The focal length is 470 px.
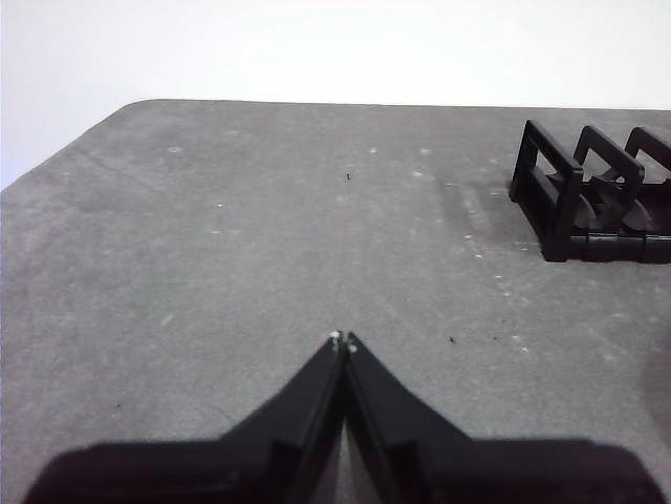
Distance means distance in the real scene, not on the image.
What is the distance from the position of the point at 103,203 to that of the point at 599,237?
1.443 feet

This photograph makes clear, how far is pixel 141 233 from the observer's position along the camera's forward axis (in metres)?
0.41

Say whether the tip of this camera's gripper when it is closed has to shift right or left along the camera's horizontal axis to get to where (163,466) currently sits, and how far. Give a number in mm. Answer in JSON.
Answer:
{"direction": "left", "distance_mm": 20}

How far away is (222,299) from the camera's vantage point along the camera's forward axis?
13.30 inches

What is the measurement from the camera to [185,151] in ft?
1.87

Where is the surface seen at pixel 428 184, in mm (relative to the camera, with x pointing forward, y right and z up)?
(505, 90, 73)

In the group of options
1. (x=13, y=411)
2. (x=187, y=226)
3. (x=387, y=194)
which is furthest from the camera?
(x=387, y=194)

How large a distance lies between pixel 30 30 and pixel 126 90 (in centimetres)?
14.8

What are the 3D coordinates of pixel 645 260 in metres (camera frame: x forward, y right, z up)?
(0.382, 0.241, -0.007)

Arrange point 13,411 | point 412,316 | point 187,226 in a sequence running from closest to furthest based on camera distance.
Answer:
point 13,411 < point 412,316 < point 187,226

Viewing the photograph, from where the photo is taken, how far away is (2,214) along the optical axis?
0.44m

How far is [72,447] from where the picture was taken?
24.0cm

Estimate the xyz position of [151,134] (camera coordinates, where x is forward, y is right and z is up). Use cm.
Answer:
(62.2, -24.9, 15.3)

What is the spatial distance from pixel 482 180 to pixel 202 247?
0.988ft

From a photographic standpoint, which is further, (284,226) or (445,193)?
(445,193)

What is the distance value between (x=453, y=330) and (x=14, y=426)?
0.26m

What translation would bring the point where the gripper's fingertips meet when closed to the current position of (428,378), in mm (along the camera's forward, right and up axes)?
(148, 50, -47)

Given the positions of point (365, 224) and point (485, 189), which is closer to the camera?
point (365, 224)

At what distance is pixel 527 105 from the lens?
29.78 inches

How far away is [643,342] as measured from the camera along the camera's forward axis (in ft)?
1.01

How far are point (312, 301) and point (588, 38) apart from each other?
2.088ft

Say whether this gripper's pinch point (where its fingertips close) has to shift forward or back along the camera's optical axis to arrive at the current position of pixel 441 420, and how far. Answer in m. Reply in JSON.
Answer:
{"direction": "back", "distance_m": 0.047}

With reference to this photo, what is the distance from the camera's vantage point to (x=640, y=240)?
0.38 m

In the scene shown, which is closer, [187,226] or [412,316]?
[412,316]

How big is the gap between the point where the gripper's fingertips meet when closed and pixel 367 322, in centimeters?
18.9

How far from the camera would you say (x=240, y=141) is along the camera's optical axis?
1.982 ft

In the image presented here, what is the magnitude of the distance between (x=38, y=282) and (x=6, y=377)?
95 mm
